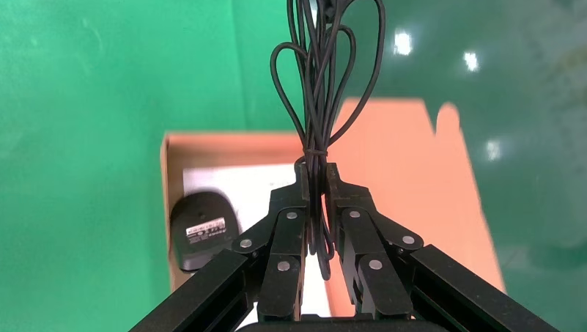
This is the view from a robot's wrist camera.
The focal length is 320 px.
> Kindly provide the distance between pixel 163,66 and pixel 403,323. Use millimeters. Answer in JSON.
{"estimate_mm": 406}
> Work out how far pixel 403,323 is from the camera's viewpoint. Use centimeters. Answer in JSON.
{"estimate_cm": 6.5}
